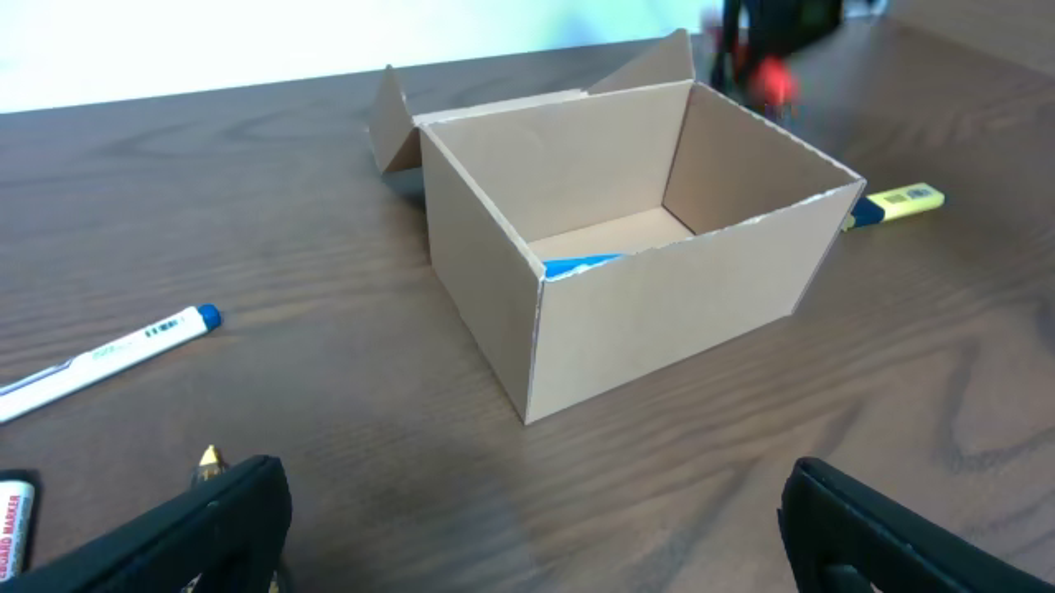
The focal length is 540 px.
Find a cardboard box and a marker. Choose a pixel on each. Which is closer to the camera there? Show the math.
Cardboard box: pixel (635, 172), depth: about 38.4 cm
Marker: pixel (101, 363), depth: about 26.5 cm
Comparison: 26.5 < 38.4
Closer to the camera: marker
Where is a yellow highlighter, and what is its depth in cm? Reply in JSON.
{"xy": [892, 205], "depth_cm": 41.4}
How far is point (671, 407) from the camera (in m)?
0.281
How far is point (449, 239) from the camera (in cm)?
29.4
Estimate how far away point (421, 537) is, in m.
0.224
